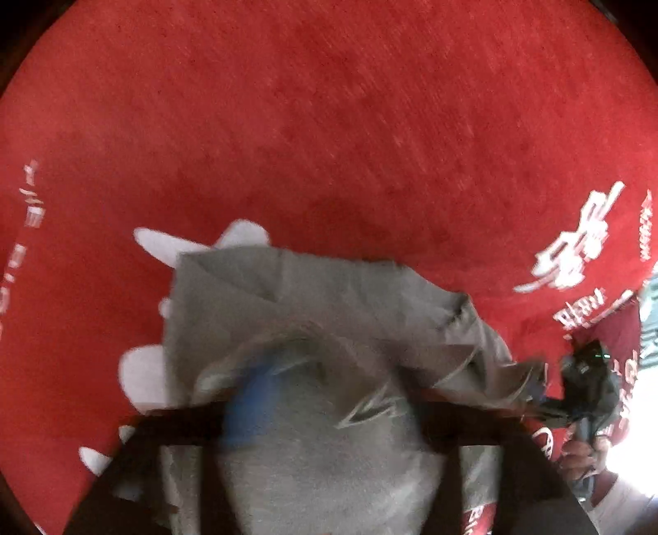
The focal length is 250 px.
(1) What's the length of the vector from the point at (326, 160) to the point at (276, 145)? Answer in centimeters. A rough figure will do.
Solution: 3 cm
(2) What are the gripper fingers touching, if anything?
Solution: Looks like the grey cloth
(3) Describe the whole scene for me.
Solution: A crumpled grey cloth lies on a red fabric surface with white printed shapes and lettering, and dark gripper fingers reach in from the bottom. On the right, a hand holds a dark device near a bright patch. The corners of the view are dark.
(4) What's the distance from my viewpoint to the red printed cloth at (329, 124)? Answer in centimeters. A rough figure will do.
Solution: 12 cm
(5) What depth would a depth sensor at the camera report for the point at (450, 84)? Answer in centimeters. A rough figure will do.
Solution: 9 cm
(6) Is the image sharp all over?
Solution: No, the lower middle is blurred and a bright patch at the lower right is blown out.
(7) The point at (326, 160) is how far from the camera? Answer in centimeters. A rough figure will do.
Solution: 14 cm
